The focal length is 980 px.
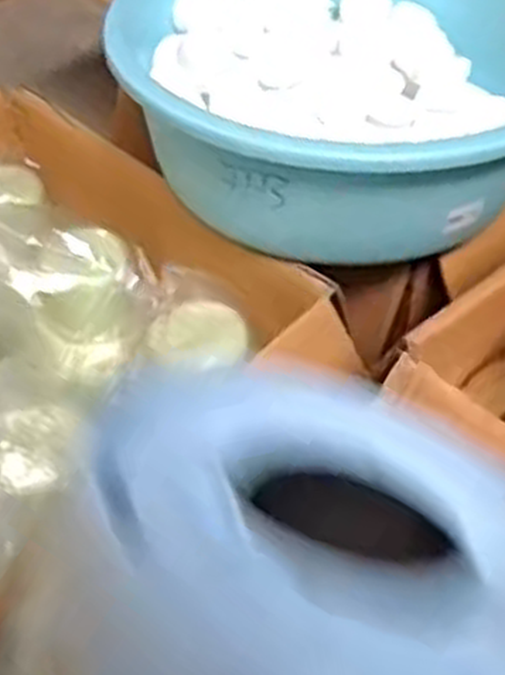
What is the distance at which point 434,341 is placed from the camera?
482 mm

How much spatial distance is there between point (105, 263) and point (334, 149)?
240mm

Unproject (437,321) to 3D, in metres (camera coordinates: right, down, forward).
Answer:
(0.089, -0.008, 0.483)

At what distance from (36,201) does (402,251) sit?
34.6 centimetres

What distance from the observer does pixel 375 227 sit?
686mm

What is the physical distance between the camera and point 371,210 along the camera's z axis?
0.674m

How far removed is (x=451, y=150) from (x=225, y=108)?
0.212 m

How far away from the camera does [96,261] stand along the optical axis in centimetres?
79.3

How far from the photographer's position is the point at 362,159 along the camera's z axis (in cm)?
63.9

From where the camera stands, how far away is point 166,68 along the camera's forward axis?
775 millimetres

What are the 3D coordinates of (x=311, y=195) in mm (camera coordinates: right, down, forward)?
(40, -96, 669)

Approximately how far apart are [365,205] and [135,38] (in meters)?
0.249

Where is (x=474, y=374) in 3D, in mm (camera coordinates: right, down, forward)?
(117, 19, 534)

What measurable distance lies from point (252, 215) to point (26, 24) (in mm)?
1139

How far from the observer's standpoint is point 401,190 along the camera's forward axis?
2.164 feet

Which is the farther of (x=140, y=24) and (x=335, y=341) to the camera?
(x=140, y=24)

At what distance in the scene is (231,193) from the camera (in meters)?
0.695

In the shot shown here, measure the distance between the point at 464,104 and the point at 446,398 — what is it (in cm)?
42.6

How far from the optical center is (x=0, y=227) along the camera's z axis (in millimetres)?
820
